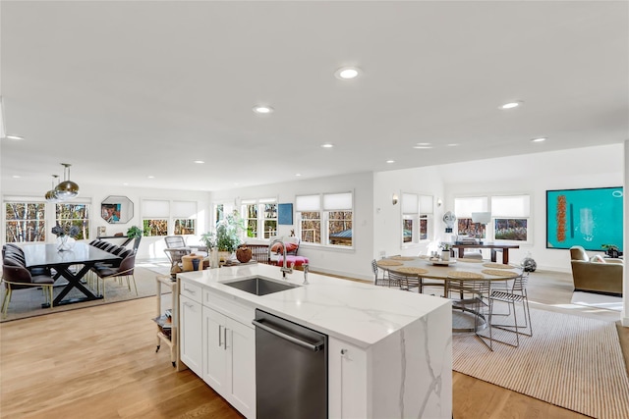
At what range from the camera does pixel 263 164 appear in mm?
5629

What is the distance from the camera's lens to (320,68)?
1.94 m

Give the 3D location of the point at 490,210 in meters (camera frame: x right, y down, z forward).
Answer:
(4.97, 0.03, 8.52)

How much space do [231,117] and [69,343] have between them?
3063 millimetres

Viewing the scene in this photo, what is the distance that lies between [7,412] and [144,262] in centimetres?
759

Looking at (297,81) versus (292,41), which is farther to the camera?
(297,81)

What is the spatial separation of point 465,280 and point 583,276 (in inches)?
153

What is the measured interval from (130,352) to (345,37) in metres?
3.48

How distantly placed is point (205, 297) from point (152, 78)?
1650 mm

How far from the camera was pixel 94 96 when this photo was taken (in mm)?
2398

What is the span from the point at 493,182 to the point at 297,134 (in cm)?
714

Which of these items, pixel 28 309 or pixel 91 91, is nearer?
pixel 91 91

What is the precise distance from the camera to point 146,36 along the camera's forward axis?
5.19 feet

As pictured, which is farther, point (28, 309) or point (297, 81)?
point (28, 309)

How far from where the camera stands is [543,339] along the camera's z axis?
3445 millimetres

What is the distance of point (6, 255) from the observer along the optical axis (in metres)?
4.87

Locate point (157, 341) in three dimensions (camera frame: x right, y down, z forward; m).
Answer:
(-1.70, 1.44, 3.28)

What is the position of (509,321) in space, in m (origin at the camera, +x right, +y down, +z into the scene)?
(2.59, 1.49, 4.02)

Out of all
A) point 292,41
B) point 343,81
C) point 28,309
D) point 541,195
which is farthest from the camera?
point 541,195

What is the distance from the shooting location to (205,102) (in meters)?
2.55

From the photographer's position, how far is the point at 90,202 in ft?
29.3

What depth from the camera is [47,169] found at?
6.09m

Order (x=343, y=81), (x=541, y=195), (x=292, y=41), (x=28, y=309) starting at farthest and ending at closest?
1. (x=541, y=195)
2. (x=28, y=309)
3. (x=343, y=81)
4. (x=292, y=41)
